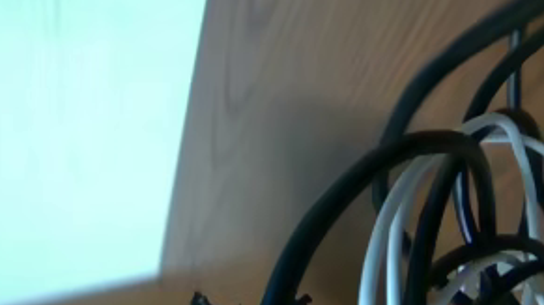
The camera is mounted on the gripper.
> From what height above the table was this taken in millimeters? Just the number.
187
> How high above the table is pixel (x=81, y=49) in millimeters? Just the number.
119
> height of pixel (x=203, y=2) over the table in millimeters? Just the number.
0
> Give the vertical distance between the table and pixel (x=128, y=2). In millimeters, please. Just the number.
76
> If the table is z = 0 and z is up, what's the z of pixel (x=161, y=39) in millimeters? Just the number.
41
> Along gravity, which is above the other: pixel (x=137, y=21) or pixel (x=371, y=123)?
pixel (x=137, y=21)
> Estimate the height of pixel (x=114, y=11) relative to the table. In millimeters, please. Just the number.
89
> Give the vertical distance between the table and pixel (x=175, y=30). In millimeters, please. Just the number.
27
